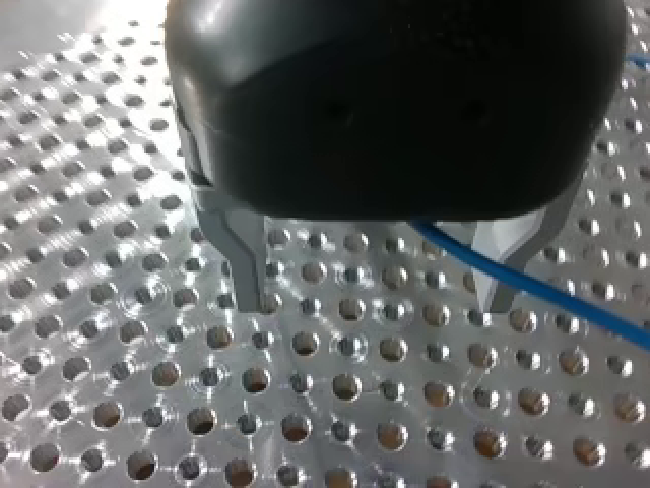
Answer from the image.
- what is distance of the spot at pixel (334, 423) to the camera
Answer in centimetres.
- 18.3 cm
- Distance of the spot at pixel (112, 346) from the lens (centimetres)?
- 20.0 cm
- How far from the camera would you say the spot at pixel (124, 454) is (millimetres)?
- 179 mm
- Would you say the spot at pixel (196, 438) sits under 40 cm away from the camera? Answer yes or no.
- yes
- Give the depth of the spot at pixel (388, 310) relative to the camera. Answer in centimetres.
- 20.8 cm
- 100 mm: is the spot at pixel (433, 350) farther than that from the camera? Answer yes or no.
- yes
